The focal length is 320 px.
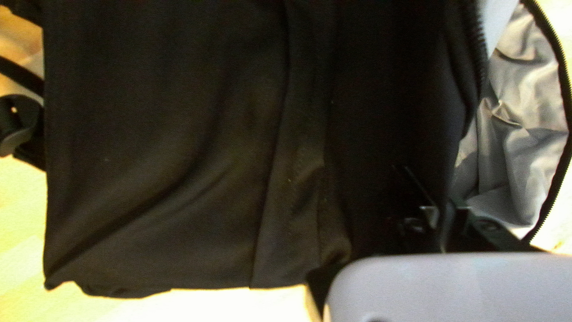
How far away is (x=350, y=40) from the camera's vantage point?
0.182 metres

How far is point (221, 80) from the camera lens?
7.37 inches

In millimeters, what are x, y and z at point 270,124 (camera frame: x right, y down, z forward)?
(-8, -26, 191)

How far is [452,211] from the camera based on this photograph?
0.121 m

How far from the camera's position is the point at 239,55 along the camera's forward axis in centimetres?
18.8

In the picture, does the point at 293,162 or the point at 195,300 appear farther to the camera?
the point at 195,300

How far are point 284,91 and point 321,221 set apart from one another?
0.084 metres

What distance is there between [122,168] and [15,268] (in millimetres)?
150

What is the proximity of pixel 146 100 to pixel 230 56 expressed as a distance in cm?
5.5

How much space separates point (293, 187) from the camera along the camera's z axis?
194mm

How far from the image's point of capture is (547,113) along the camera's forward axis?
27.5 cm

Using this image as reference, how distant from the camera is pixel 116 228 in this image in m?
0.182

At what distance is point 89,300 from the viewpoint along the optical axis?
253mm

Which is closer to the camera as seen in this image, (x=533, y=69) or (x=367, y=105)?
(x=367, y=105)

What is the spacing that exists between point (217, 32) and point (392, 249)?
0.155m

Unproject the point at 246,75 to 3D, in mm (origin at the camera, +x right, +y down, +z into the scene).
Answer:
(-23, -55, 188)

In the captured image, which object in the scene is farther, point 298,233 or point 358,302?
point 298,233

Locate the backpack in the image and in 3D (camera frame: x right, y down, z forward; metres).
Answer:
(196, 143), at (-0.052, -0.014, 0.186)
